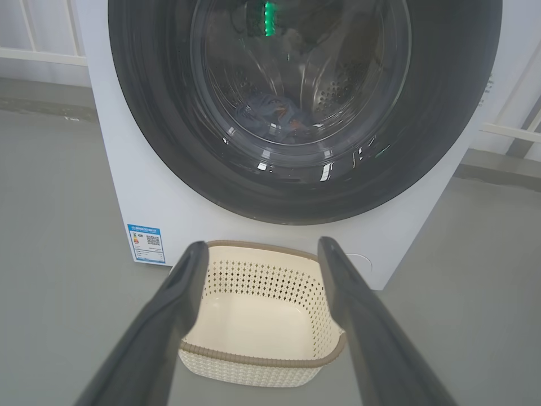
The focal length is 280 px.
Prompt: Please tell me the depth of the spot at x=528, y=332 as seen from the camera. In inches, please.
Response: That's 23.4 inches.

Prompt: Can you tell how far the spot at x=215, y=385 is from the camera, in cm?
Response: Roughly 44.8 centimetres from the viewpoint.

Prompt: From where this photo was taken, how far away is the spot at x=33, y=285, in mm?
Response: Approximately 545 millimetres.

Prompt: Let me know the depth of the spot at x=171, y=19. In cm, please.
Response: Maybe 33.0 centimetres.

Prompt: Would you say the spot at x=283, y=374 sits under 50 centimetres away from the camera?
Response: yep

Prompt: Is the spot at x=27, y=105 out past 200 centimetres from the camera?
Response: nope

